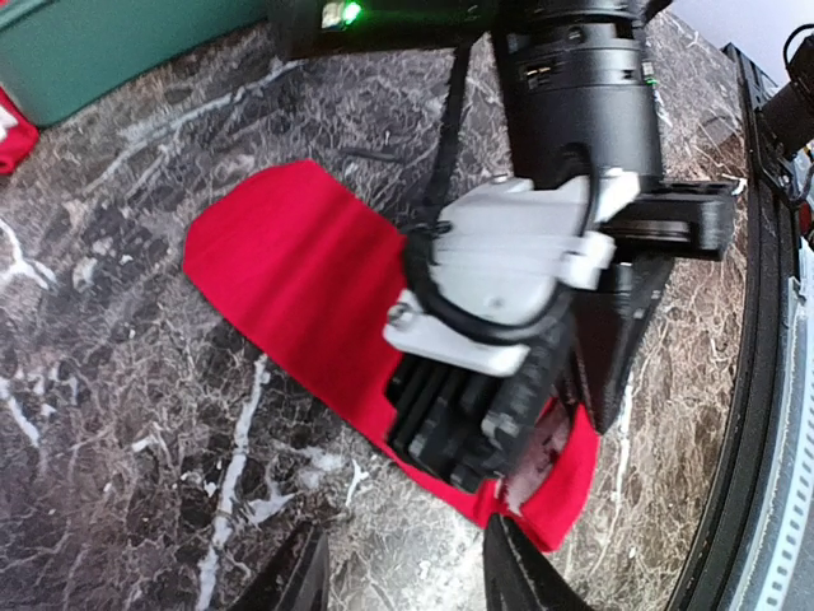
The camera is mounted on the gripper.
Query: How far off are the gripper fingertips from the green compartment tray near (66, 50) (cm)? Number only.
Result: 25.0
